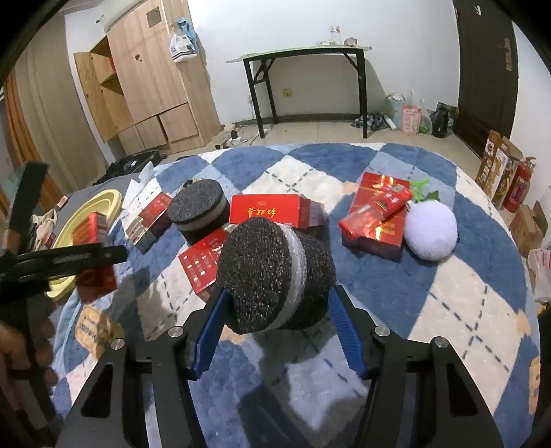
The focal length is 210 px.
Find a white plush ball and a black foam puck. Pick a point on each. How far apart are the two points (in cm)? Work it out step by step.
White plush ball: at (430, 231), depth ~ 17.1 cm
Black foam puck: at (272, 276), depth ~ 10.9 cm
Difference across the image ~ 15.5 cm
Depth difference = 17.1 - 10.9 = 6.2 cm
Total distance = sqrt(difference across the image**2 + depth difference**2) = sqrt(15.5**2 + 6.2**2) = 16.7 cm
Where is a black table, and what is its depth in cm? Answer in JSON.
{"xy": [362, 86], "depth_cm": 111.8}
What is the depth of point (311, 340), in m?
0.173
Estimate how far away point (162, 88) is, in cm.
132.1
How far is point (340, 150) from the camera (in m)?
0.353
